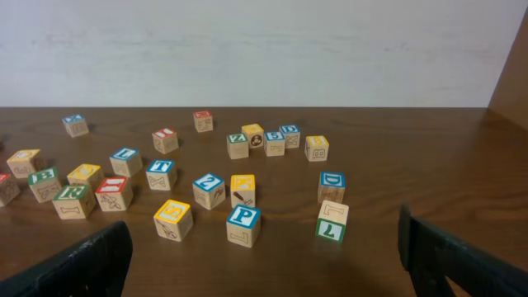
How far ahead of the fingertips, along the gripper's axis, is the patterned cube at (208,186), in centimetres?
about 21 centimetres
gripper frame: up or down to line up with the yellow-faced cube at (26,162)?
down
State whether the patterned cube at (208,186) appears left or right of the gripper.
left
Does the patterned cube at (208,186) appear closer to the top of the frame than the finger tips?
yes
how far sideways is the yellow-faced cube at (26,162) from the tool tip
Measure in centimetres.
33 centimetres to the left
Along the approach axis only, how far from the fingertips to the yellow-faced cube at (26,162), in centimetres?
about 26 centimetres
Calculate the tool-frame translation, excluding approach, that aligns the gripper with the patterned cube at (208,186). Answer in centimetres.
7 centimetres to the left; 11 centimetres down
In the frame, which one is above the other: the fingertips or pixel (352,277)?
the fingertips
